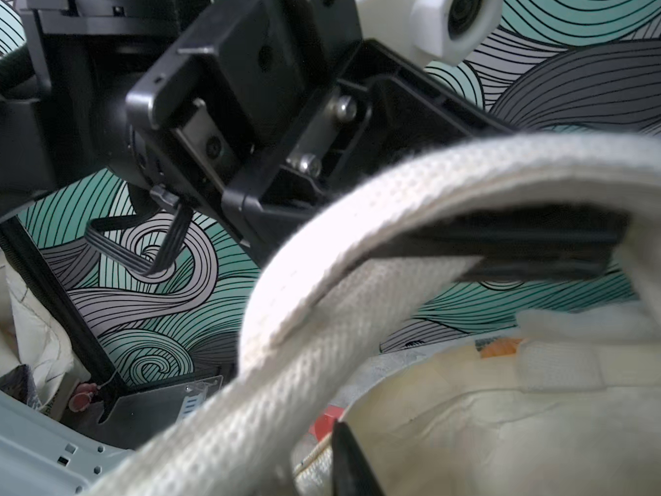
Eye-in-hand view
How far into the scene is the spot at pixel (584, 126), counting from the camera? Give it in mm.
512mm

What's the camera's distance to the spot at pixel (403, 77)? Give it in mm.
98mm

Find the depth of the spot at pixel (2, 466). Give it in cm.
23.6cm

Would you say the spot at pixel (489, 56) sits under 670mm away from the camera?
yes

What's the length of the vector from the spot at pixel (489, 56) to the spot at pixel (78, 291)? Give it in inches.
28.8in

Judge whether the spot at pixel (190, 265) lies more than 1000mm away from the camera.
no

